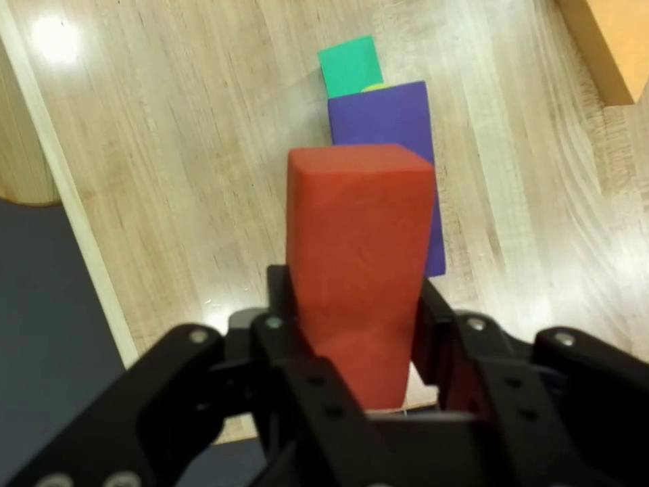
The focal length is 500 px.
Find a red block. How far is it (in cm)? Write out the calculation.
Position in the image: (360, 230)
Edge pixels: (291, 276), (423, 278)
Size in the image = sqrt((423 - 291)^2 + (278 - 276)^2) = 132 px
Actual size ≈ 3.7 cm
Depth = focal length * actual size / size in the image = 500 * 3.7 / 132 = 14.0 cm
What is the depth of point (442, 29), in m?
0.383
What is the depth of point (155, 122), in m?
0.439
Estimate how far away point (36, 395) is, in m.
1.763
